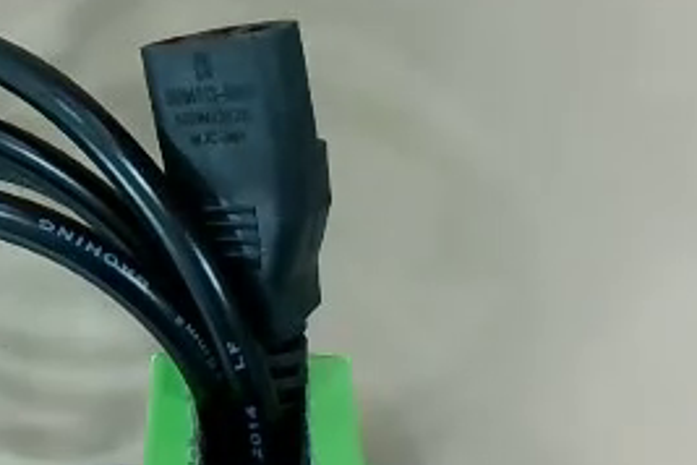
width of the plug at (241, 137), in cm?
1.8
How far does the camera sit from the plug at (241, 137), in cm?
12.6
